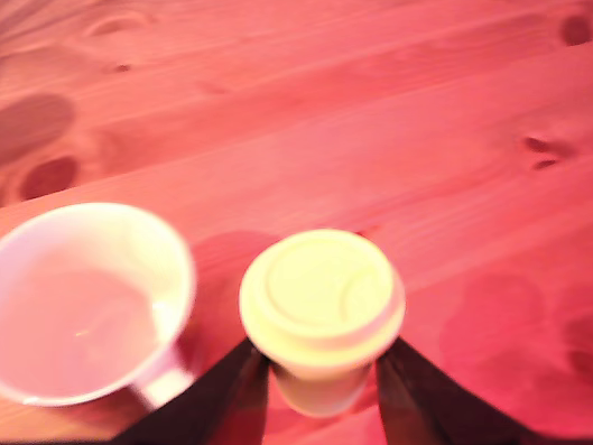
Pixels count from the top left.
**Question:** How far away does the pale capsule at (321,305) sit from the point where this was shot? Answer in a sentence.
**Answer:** The range from the camera to the pale capsule at (321,305) is 9.5 cm.

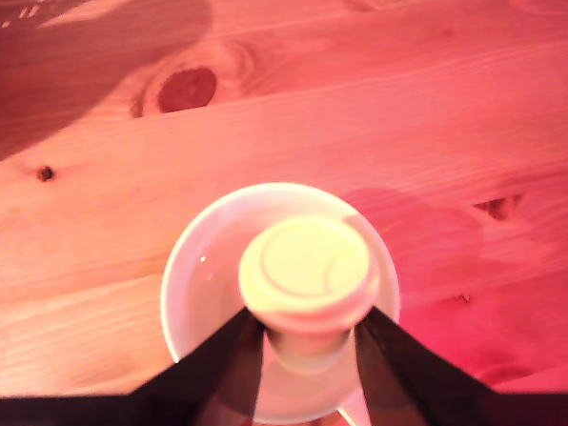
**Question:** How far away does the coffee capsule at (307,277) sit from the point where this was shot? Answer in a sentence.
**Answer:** The range from the camera to the coffee capsule at (307,277) is 9.6 cm.

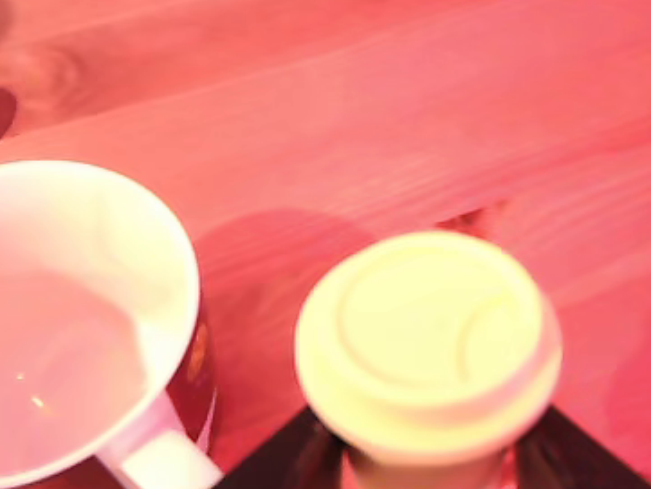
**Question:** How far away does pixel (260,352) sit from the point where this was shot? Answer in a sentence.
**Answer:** The range from the camera to pixel (260,352) is 26.5 cm.

